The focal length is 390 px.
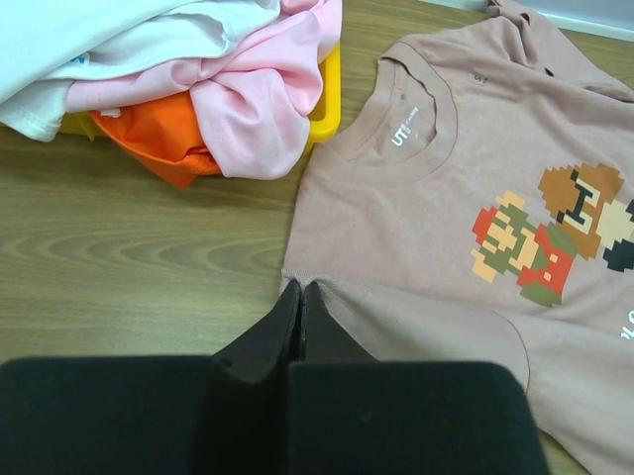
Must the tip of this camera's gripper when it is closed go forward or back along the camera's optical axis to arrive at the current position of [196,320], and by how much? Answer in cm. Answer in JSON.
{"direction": "forward", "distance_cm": 13.6}

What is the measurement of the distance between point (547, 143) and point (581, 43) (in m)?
0.170

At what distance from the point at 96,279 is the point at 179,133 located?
0.414 ft

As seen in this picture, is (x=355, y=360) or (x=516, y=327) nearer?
(x=355, y=360)

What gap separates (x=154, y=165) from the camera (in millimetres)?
259

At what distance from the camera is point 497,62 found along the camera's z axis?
0.401 meters

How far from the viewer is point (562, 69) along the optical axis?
41.6cm

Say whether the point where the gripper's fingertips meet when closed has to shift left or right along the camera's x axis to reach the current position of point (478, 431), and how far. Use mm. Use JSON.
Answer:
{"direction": "right", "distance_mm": 18}

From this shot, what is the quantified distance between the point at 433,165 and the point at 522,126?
0.117 meters

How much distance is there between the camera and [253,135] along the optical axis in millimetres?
243

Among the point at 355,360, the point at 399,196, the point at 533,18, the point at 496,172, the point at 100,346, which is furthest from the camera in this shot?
the point at 533,18

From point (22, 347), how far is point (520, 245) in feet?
1.320

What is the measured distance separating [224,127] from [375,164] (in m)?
0.156

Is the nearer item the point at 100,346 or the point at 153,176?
the point at 100,346

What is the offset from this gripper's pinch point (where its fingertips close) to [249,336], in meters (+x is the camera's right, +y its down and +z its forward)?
(-0.010, 0.004, -0.057)

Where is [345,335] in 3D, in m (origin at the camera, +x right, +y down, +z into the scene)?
(0.006, 0.022, 0.092)

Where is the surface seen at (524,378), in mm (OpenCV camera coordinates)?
(168, 112, 316)

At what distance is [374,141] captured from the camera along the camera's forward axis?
357 mm

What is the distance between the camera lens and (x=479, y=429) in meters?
0.029

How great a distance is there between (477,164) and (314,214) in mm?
171

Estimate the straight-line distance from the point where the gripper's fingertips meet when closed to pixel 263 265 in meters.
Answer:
0.162

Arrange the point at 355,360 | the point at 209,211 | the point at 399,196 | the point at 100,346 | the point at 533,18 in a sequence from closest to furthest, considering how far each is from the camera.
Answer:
1. the point at 355,360
2. the point at 100,346
3. the point at 209,211
4. the point at 399,196
5. the point at 533,18

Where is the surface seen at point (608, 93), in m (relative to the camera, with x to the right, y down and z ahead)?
(0.315, -0.162, 0.418)

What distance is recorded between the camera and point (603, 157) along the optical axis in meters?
0.397

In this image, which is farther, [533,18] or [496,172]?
[533,18]

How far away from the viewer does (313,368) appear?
1.29 inches

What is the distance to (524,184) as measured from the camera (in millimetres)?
374
